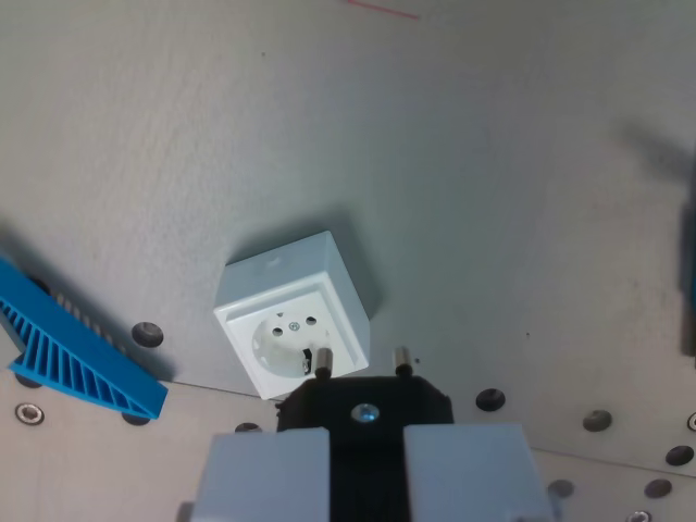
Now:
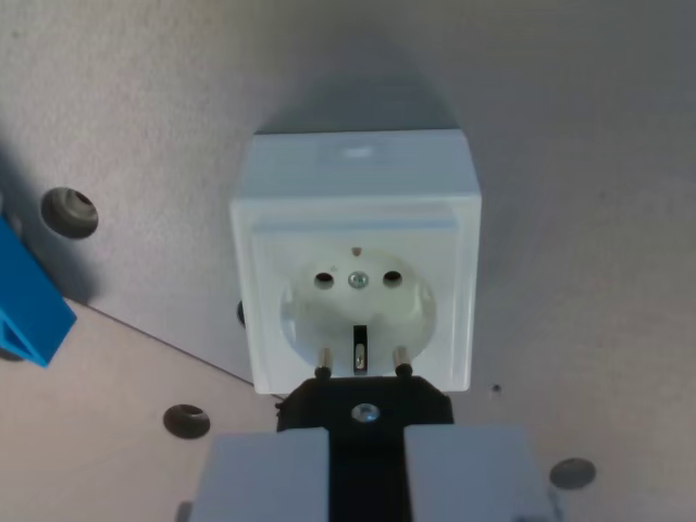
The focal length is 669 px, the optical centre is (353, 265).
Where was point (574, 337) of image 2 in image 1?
[445, 319]
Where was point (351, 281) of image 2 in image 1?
[291, 327]
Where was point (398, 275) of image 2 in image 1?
[312, 318]
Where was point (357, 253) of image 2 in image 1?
[280, 315]
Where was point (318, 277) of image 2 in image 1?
[274, 331]
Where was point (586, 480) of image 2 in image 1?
[501, 403]
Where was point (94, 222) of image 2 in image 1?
[161, 335]
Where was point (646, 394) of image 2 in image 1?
[506, 339]
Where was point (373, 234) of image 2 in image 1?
[283, 304]
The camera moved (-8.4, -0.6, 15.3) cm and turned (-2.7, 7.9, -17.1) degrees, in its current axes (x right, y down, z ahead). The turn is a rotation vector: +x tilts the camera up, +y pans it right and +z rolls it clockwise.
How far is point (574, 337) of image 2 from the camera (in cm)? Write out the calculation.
In image 1: (445, 319)
Lens distortion: small
With the camera's turn undone = (445, 319) rotated by (2.7, -7.9, 17.1) degrees = (338, 298)
Shift in x = 338 - 574 = -236 px
Pixels from centre = 338 - 353 = -15 px
Depth = (focal length * move right - pixels from centre * move ahead) / shift = (669 * (-8.4) - (-15) * 15.3) / (-236) = (-5619.6 - (-229.5)) / (-236) = -5390.1 / (-236) = 22.8 cm
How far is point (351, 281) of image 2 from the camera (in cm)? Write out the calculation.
In image 1: (291, 327)
Lens distortion: small
With the camera's turn undone = (291, 327) rotated by (2.7, -7.9, 17.1) degrees = (187, 262)
Shift in x = 187 - 351 = -164 px
Pixels from centre = 187 - 353 = -166 px
Depth = (focal length * move right - pixels from centre * move ahead) / shift = (669 * (-8.4) - (-166) * 15.3) / (-164) = (-5619.6 - (-2539.8)) / (-164) = -3079.8 / (-164) = 18.8 cm
